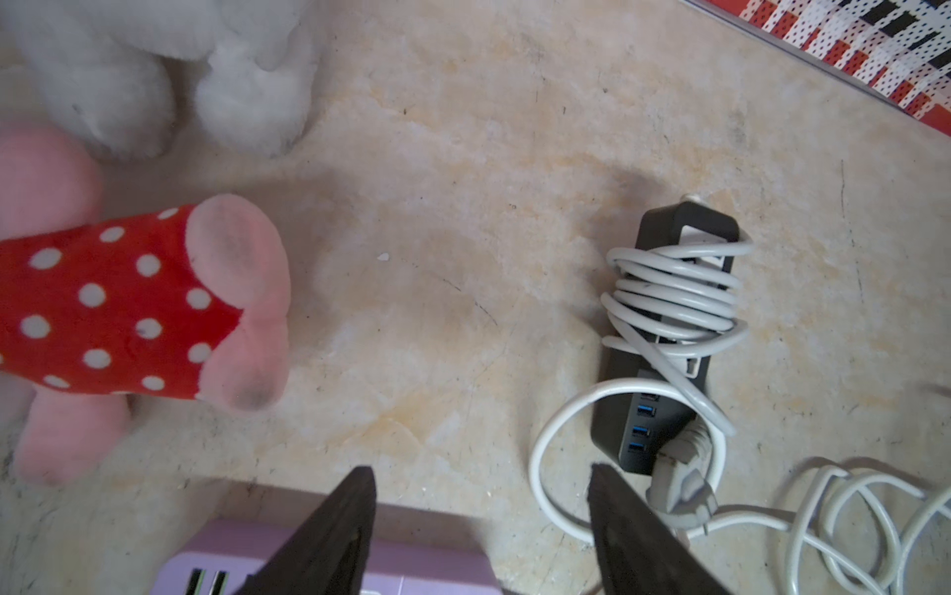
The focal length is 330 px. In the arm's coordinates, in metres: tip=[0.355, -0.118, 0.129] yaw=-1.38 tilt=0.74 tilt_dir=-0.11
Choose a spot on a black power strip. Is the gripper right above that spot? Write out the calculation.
Black power strip: pixel (614, 428)
Spot straight below the gripper: (430, 425)
Gap right in the picture ≈ 0.112 m
Gap up in the picture ≈ -0.002 m
Picture right, in the arm's axes = (cos(yaw), sin(yaw)) = (cos(-1.38), sin(-1.38)) = (0.190, -0.982)
Picture up, in the arm's axes = (-sin(yaw), cos(yaw)) = (0.982, 0.190)
Move = gap right * picture right + gap up * picture up = 0.112 * (0.190, -0.982) + (-0.002) * (0.982, 0.190) = (0.019, -0.110) m
Target = tip + move = (0.355, -0.118) + (0.019, -0.110) = (0.374, -0.228) m
Distance to move = sqrt(0.019^2 + (-0.110)^2) = 0.112 m
Lined up (within 0.02 m)? 0.112 >= 0.02, so no
